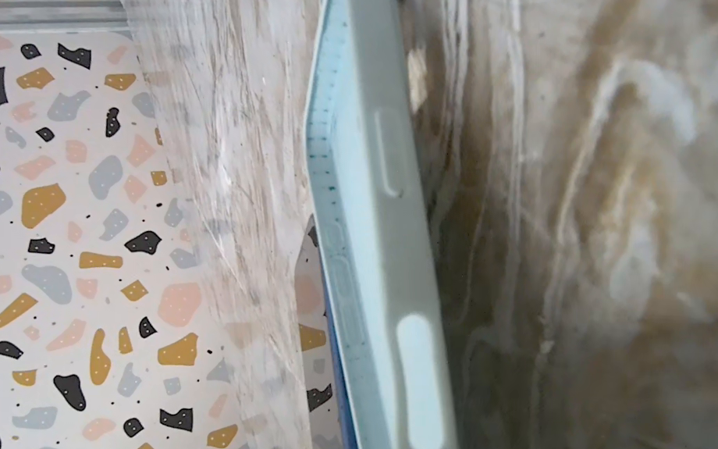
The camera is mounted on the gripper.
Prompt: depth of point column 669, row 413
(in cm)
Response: 7.3cm.

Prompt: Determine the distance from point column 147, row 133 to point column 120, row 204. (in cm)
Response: 10.9cm.

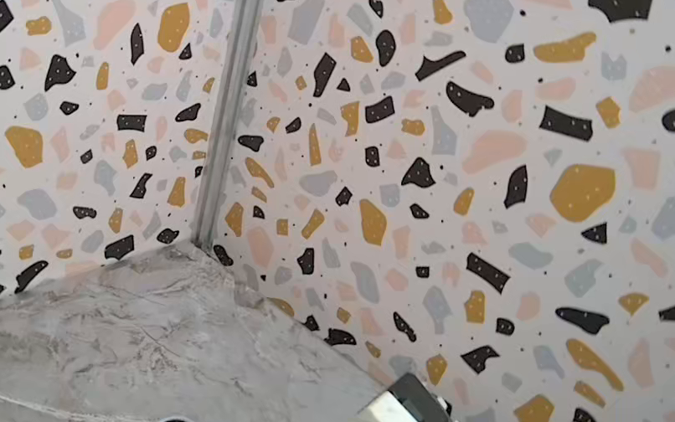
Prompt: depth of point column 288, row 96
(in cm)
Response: 85.4cm.

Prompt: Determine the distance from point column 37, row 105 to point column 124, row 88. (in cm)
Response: 12.7cm.

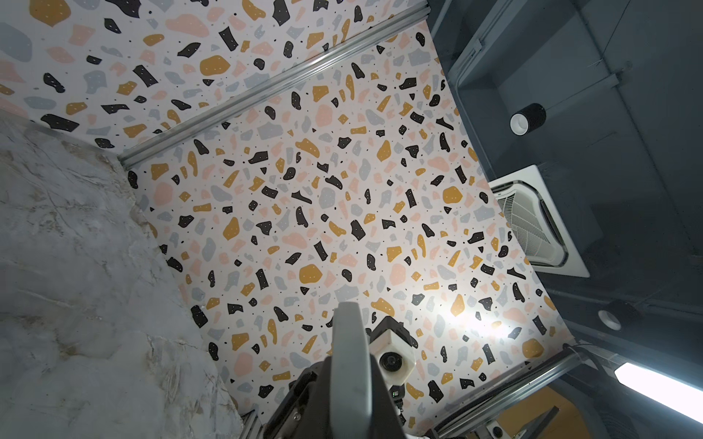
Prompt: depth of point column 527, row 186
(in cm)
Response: 212.1cm.

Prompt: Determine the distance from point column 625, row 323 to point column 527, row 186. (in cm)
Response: 112.6cm.

